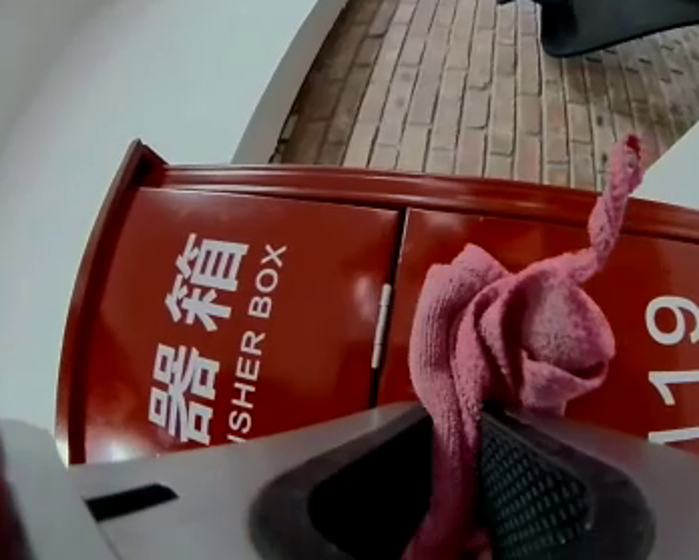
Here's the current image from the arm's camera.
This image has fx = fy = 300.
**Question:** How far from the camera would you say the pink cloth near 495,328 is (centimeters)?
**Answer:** 9.5 cm

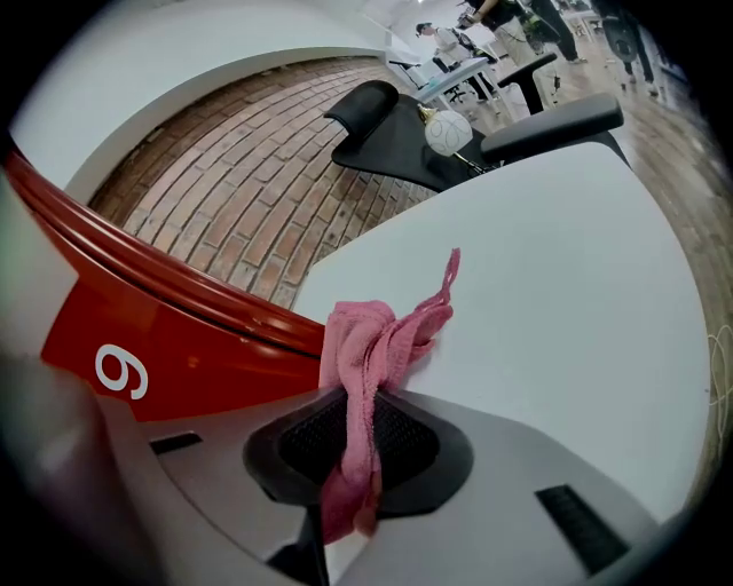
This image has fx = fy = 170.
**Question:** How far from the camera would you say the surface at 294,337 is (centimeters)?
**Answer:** 9.8 cm

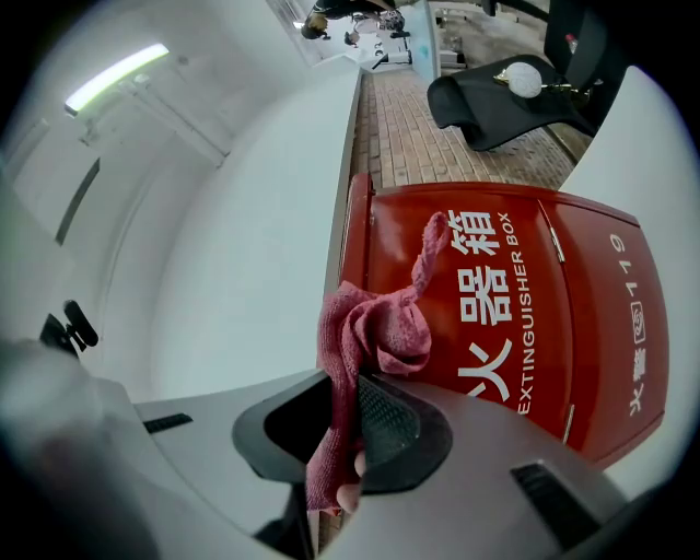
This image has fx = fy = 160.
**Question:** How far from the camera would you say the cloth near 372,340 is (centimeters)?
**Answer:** 10.4 cm

